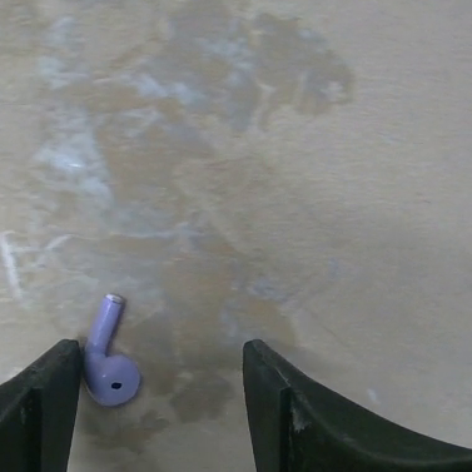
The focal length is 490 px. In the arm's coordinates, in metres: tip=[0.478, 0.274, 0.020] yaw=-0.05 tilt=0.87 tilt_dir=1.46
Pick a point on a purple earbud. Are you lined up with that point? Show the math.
Purple earbud: pixel (110, 367)
Spot straight below the gripper: (161, 347)
Offset right in the picture ≈ -0.016 m
Offset up in the picture ≈ -0.005 m
Picture right, in the arm's axes = (cos(yaw), sin(yaw)) = (cos(-0.05), sin(-0.05)) = (0.999, -0.050)
Picture up, in the arm's axes = (-sin(yaw), cos(yaw)) = (0.050, 0.999)
Move = offset right × picture right + offset up × picture up = -0.016 × (0.999, -0.050) + (-0.005) × (0.050, 0.999) = (-0.016, -0.004) m
New position = tip + move = (0.478, 0.274) + (-0.016, -0.004) = (0.462, 0.270) m
Distance to move = √((-0.016)² + (-0.004)²) = 0.016 m
Lined up (within 0.02 m)? 0.016 < 0.02, so yes
